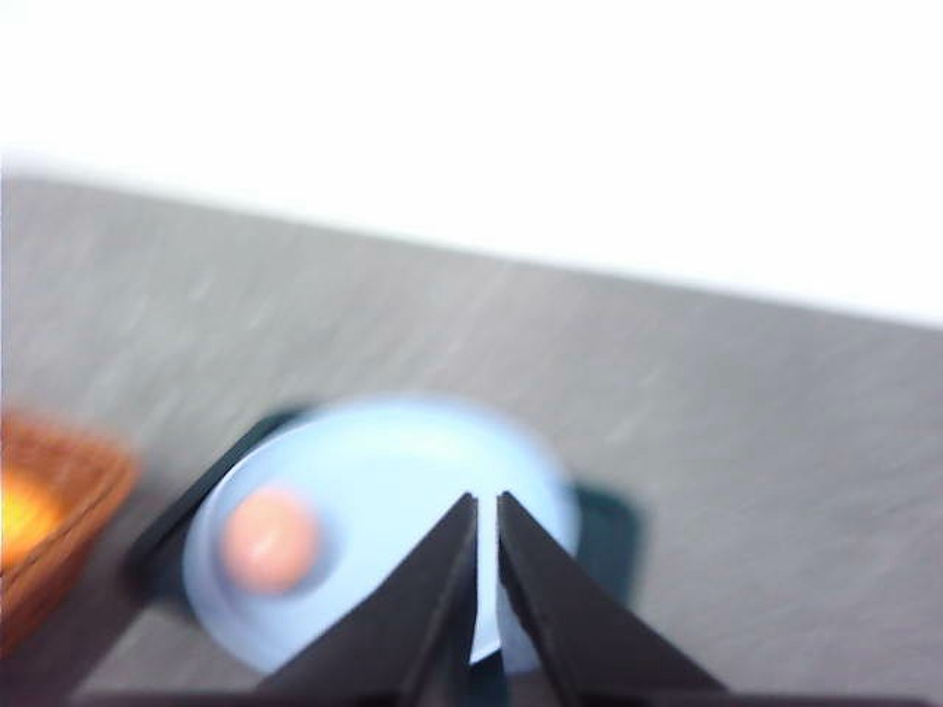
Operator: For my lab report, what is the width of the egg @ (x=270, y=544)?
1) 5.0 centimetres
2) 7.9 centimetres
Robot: 1
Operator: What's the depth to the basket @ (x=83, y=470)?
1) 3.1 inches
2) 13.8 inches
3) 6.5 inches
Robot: 2
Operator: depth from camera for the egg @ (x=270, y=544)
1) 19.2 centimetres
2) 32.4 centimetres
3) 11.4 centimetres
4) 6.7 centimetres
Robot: 2
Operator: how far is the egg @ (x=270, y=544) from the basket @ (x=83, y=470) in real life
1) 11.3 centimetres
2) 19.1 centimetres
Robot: 1
